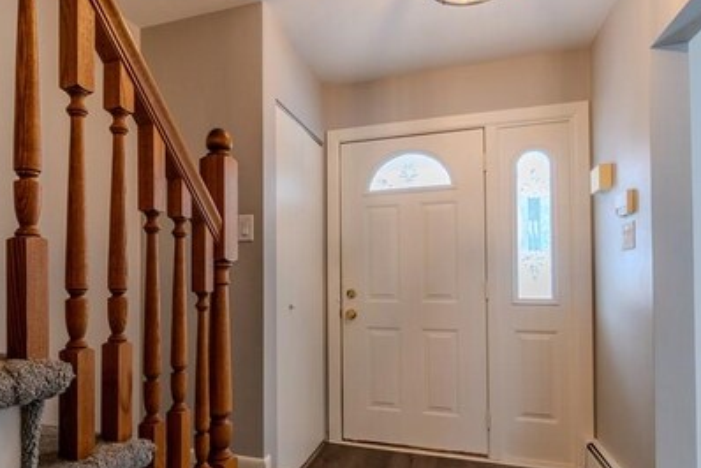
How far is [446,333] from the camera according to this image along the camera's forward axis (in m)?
3.06

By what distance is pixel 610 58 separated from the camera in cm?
264

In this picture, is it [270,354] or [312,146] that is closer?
[270,354]

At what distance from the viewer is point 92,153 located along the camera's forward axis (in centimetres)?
214

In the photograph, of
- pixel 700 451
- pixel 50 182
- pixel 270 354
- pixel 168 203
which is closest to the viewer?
pixel 168 203

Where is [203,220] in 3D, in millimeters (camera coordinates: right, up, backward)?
(-385, 32, -1212)

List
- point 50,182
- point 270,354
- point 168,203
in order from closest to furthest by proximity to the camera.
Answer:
point 168,203 < point 50,182 < point 270,354

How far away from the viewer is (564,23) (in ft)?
9.02

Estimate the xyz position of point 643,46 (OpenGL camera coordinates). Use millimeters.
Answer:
(1145, 737, -2204)

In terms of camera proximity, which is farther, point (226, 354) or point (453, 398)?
point (453, 398)

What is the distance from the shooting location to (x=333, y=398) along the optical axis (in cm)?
312

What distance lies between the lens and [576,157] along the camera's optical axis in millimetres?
2959

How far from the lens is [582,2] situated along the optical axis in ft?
8.42

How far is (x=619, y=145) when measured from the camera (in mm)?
2480

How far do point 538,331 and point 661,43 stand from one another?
5.07 ft

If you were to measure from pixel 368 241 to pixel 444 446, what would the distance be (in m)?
1.34

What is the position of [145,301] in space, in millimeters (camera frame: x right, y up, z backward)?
(-467, -154, -1030)

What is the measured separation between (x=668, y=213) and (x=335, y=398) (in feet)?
6.69

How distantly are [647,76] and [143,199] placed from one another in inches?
80.0

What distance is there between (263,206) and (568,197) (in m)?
1.76

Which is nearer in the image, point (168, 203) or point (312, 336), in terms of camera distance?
point (168, 203)

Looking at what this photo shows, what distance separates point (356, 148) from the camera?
326cm

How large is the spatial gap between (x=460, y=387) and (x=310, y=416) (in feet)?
3.03
